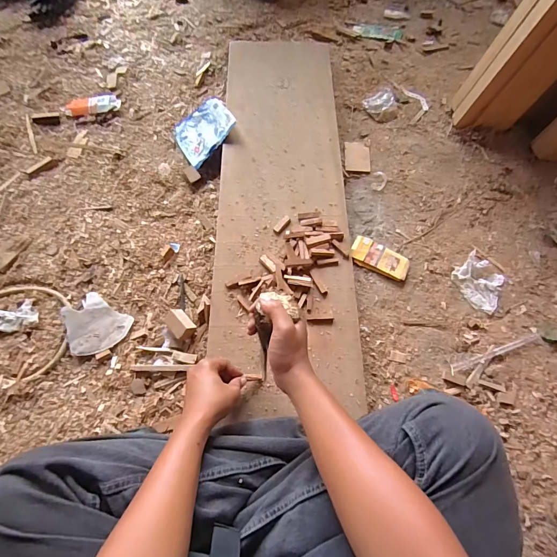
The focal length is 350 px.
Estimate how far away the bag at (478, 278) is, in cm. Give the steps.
Opposite edges: (454, 268), (496, 309)
Physical size ≈ 12.0 cm
Size in the image = √((496 - 454)² + (309 - 268)²) = 59 px
Distance = focal length × physical size / size in the image = 350 × 12.0 / 59 = 71.2 cm
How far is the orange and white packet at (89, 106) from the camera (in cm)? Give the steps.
Opposite edges: (64, 110), (120, 101)
Physical size ≈ 15.5 cm
Size in the image = √((120 - 64)² + (110 - 101)²) = 57 px
Distance = focal length × physical size / size in the image = 350 × 15.5 / 57 = 95.2 cm
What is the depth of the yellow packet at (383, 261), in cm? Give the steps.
Opposite edges: (351, 245), (407, 273)
Physical size ≈ 13.3 cm
Size in the image = √((407 - 351)² + (273 - 245)²) = 63 px
Distance = focal length × physical size / size in the image = 350 × 13.3 / 63 = 73.9 cm
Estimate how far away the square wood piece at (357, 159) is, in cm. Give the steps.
Opposite edges: (357, 142), (357, 173)
Physical size ≈ 7.8 cm
Size in the image = 173 - 142 = 31 px
Distance = focal length × physical size / size in the image = 350 × 7.8 / 31 = 88.1 cm
